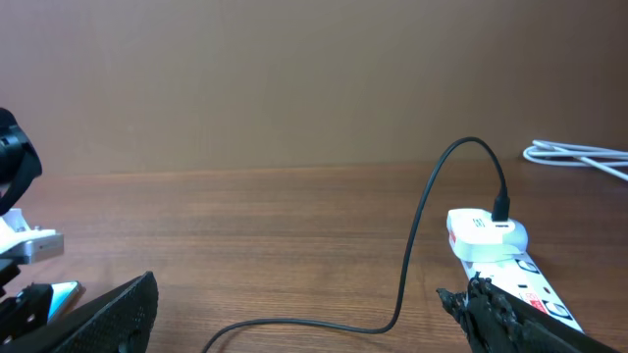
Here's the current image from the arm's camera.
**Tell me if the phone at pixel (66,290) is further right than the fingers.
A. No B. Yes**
A.

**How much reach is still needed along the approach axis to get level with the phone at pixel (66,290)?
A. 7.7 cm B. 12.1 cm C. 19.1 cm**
C.

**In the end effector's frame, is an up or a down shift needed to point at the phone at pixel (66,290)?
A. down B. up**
A.

